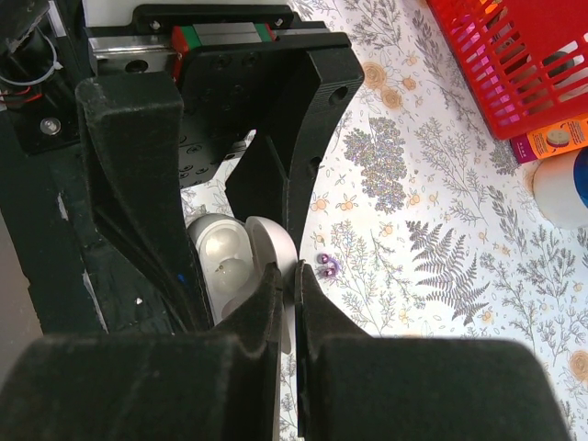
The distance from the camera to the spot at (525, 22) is 40.6 cm.
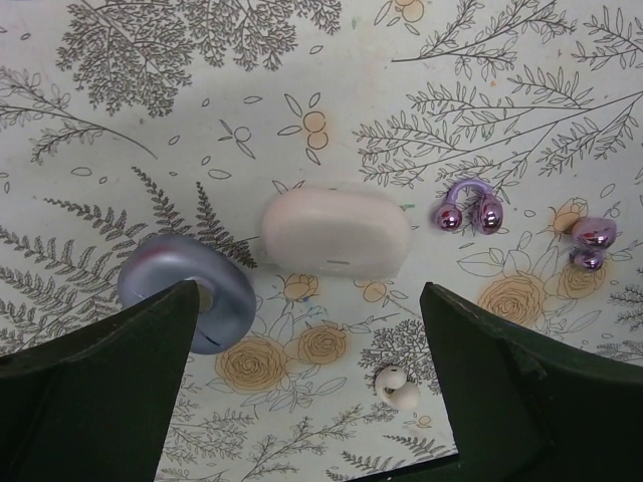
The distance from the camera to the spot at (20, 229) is 18.0 cm.
